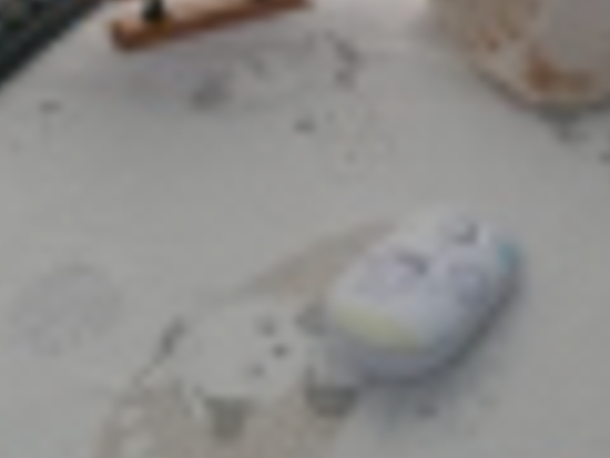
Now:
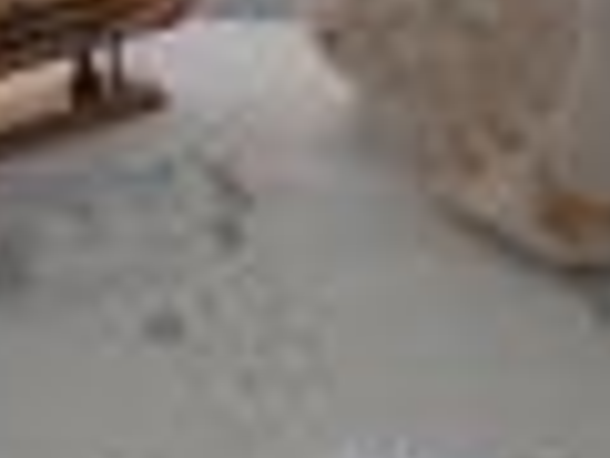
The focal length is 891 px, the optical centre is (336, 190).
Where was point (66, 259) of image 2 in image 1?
[248, 88]
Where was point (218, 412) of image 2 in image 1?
[333, 168]
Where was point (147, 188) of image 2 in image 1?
[297, 51]
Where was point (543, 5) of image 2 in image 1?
out of view
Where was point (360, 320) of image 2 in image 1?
[417, 129]
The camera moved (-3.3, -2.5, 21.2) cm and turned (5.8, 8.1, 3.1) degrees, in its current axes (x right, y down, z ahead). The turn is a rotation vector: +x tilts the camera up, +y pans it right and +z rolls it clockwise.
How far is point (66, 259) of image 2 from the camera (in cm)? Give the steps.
In image 1: (248, 88)
Lens distortion: too large to triangulate
Depth by eye ≈ 29.5 cm
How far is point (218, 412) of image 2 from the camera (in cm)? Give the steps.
In image 1: (333, 168)
Lens distortion: small
With the camera's turn undone = (333, 168) rotated by (-5.8, -8.1, -3.1) degrees = (207, 262)
Disparity in y = 262 - 412 = -150 px
Pixels from centre = 262 - 190 = 72 px
Depth = (focal length · move down - pixels from centre · move ahead) / disparity = (891 · (-2.5) - 72 · 21.2) / (-150) = (-2227.5 - 1526.4) / (-150) = -3753.9 / (-150) = 25.0 cm
